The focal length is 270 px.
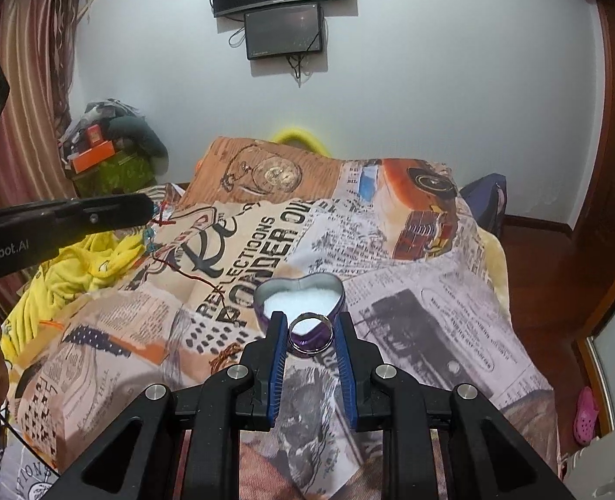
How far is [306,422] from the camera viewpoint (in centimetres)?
19.3

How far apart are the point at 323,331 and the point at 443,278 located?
0.626ft

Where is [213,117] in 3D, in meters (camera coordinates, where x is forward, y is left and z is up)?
(1.407, 0.562, 0.800)

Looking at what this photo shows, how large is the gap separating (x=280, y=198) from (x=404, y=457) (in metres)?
0.582

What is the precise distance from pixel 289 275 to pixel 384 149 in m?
1.265

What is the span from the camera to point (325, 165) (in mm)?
828

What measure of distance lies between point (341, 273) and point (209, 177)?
513 millimetres

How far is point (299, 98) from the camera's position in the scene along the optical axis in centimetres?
129.1

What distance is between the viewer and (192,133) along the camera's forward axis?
1482 millimetres

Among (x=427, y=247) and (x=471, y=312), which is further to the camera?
(x=427, y=247)

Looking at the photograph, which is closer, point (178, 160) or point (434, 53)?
point (434, 53)

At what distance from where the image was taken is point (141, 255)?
57.8 cm

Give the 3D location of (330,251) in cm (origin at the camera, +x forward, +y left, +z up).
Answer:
(38.7, -3.3, -0.3)

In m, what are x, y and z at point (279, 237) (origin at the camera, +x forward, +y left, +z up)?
(0.420, 0.044, 0.019)

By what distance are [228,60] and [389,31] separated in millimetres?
880

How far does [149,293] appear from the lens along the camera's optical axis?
0.968ft

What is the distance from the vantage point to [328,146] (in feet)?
4.693

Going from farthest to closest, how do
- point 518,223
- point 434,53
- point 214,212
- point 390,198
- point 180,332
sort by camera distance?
point 518,223
point 434,53
point 390,198
point 214,212
point 180,332

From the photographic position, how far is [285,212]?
0.463 meters

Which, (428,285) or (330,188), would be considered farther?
(330,188)

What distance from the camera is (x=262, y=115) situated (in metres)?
1.372

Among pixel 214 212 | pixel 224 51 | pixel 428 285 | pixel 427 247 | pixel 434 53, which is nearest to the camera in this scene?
pixel 428 285

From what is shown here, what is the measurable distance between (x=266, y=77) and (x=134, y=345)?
56.91 inches
